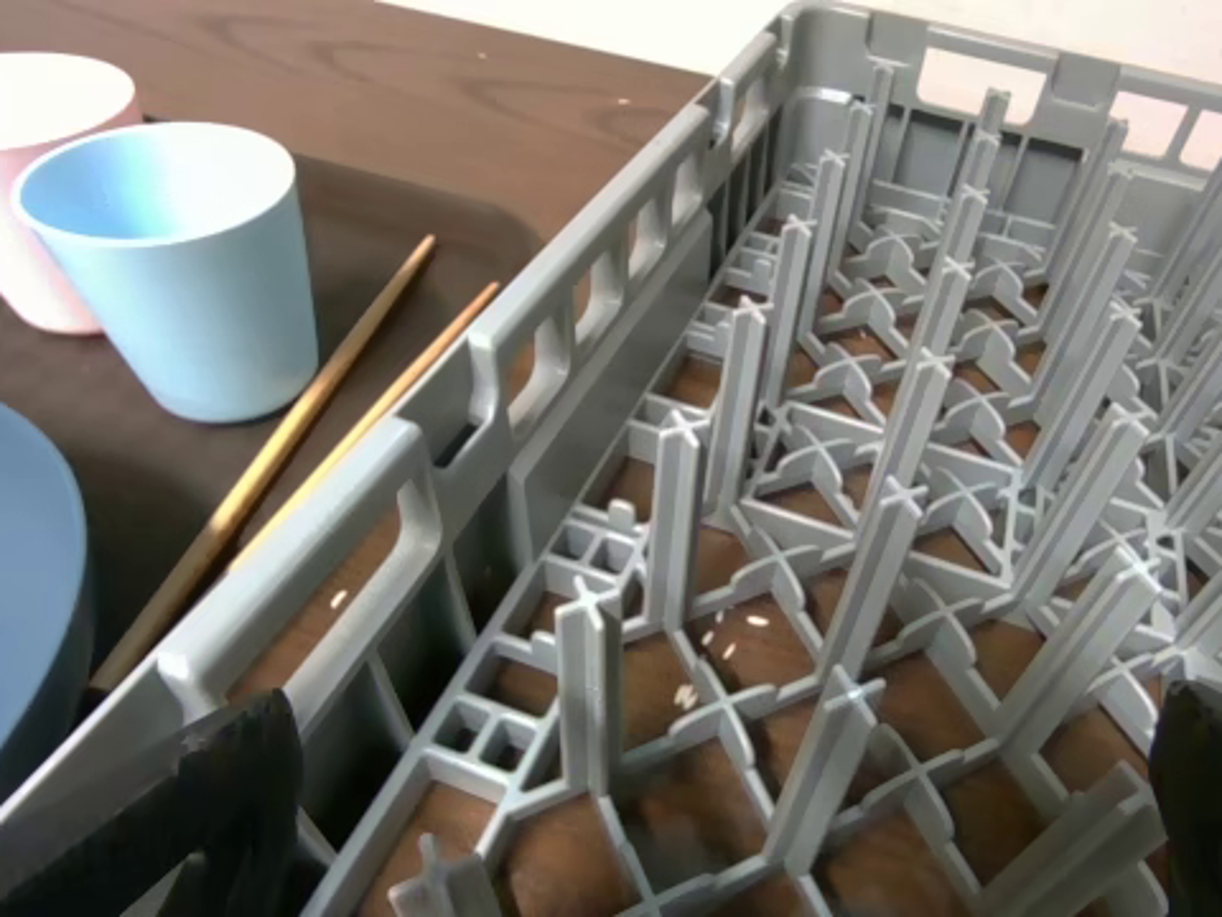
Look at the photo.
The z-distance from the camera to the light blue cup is 11.2 in.
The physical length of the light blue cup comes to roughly 3.8 in.
